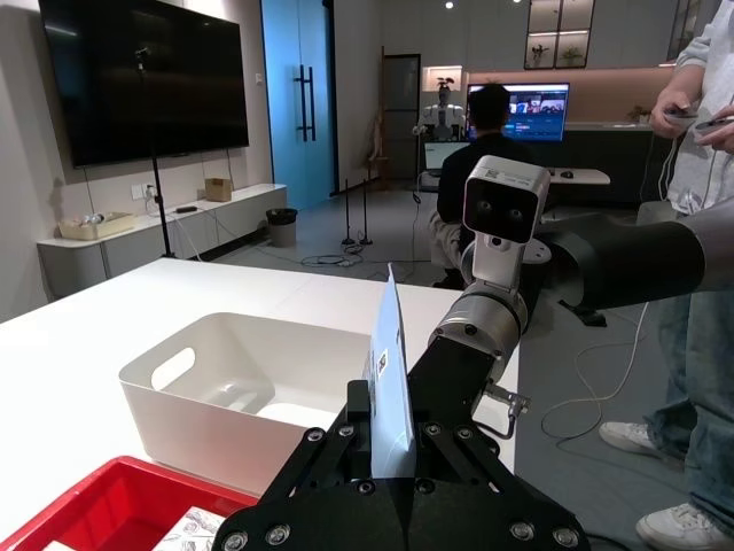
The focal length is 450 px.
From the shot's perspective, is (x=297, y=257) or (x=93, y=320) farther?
(x=297, y=257)

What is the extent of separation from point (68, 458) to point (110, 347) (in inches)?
10.45

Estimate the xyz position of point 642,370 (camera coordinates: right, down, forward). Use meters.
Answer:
(1.238, 0.401, 2.003)

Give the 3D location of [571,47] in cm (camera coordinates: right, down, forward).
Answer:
(229.3, -260.8, 499.4)

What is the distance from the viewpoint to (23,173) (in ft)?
7.349

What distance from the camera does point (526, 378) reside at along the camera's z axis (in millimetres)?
1881

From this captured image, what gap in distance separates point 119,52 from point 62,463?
2.713 meters

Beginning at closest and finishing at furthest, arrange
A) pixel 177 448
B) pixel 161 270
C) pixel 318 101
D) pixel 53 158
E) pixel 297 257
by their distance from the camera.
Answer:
pixel 177 448 < pixel 161 270 < pixel 53 158 < pixel 297 257 < pixel 318 101

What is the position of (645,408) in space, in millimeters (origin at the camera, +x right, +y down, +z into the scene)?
(1082, 495, 1735)

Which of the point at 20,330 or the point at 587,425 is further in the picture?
the point at 587,425

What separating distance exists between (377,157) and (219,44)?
2874 millimetres

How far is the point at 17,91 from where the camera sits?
2177 mm

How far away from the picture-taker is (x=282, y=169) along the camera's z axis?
427.9cm

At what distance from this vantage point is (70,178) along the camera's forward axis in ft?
8.053

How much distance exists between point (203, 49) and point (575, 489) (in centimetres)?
330.5

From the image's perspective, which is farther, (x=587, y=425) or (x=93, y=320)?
(x=587, y=425)

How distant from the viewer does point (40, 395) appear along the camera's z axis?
0.643m

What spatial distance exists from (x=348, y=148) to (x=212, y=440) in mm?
5141

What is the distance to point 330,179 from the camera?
5.136 meters

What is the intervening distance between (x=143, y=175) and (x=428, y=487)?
319.0 centimetres

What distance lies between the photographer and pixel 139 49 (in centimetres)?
263.3

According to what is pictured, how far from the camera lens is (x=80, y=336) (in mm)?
791

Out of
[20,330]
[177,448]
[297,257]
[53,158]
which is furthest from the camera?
[297,257]
